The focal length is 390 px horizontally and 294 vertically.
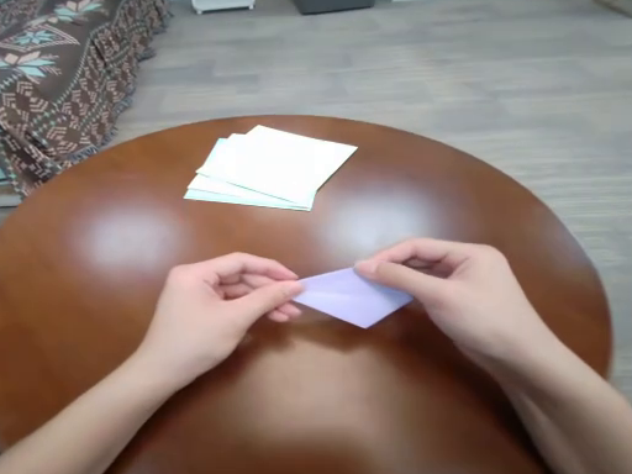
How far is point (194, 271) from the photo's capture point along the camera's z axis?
0.253 meters

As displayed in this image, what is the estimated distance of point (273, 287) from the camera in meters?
0.268

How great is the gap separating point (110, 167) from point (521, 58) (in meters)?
2.515

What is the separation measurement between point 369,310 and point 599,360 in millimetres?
187

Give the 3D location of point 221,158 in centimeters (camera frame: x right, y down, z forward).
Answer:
(-12.1, -13.5, 48.3)

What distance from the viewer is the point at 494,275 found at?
26.5 cm

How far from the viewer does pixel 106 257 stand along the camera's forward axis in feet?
1.265

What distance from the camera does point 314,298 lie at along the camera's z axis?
0.284 m

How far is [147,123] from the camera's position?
1.636m

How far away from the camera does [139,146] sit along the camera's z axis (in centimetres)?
49.9

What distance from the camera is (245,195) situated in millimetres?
442

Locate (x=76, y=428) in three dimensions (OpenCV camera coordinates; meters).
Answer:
(-0.131, 0.142, 0.194)

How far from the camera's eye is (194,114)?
1660 mm

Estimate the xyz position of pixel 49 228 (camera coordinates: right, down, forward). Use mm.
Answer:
(-309, -13, 401)
